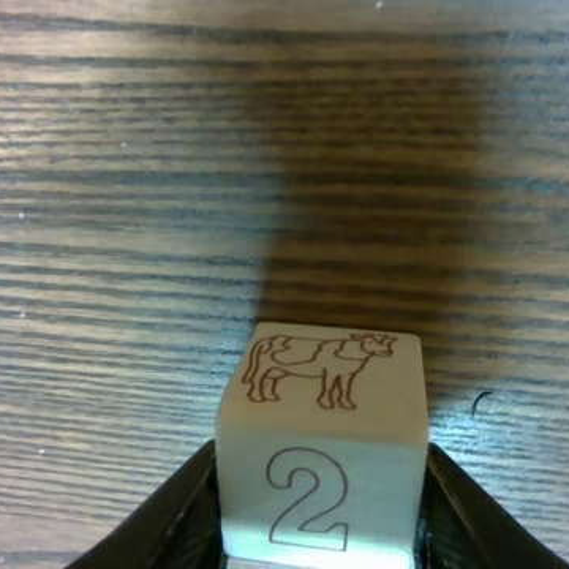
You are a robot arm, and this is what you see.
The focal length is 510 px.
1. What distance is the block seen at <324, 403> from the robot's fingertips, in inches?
1.0 inches, roughly.
